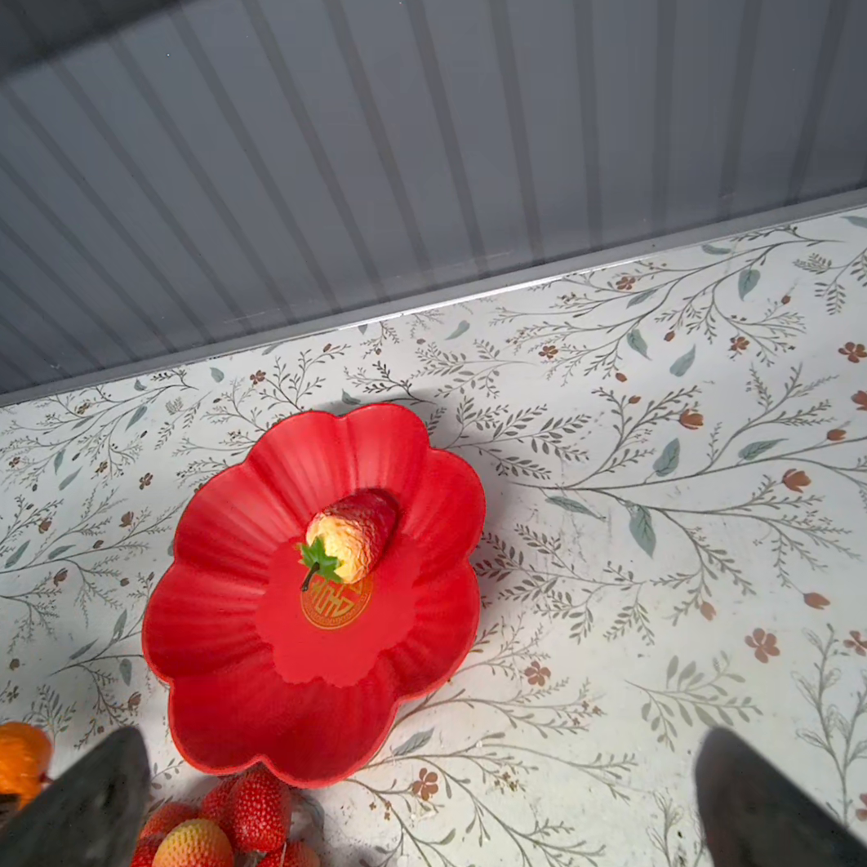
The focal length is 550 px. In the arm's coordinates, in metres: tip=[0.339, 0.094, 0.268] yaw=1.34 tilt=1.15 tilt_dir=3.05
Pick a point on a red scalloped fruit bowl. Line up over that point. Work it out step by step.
Red scalloped fruit bowl: pixel (291, 677)
Going straight down, the gripper lands at: (568, 852)
Offset right in the image ≈ -0.173 m
Offset up in the image ≈ 0.100 m
Image right, in the arm's axes = (cos(yaw), sin(yaw)) = (cos(1.34), sin(1.34)) = (0.229, 0.973)
Image up, in the arm's axes = (-sin(yaw), cos(yaw)) = (-0.973, 0.229)
Move = offset right × image right + offset up × image up = -0.173 × (0.229, 0.973) + 0.100 × (-0.973, 0.229) = (-0.137, -0.145) m
Goal = tip + move = (0.339, 0.094) + (-0.137, -0.145) = (0.202, -0.051) m
Length of the move = √((-0.137)² + (-0.145)²) = 0.199 m
Already lined up (within 0.02 m)? 0.199 ≥ 0.02, so no
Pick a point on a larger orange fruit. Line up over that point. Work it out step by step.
Larger orange fruit: pixel (3, 766)
Going straight down, the gripper lands at: (568, 852)
Offset right in the image ≈ -0.290 m
Offset up in the image ≈ 0.040 m
Image right, in the arm's axes = (cos(yaw), sin(yaw)) = (cos(1.34), sin(1.34)) = (0.229, 0.973)
Image up, in the arm's axes = (-sin(yaw), cos(yaw)) = (-0.973, 0.229)
Move = offset right × image right + offset up × image up = -0.290 × (0.229, 0.973) + 0.040 × (-0.973, 0.229) = (-0.105, -0.273) m
Goal = tip + move = (0.339, 0.094) + (-0.105, -0.273) = (0.234, -0.179) m
Length of the move = √((-0.105)² + (-0.273)²) = 0.292 m
Already lined up (within 0.02 m)? 0.292 ≥ 0.02, so no
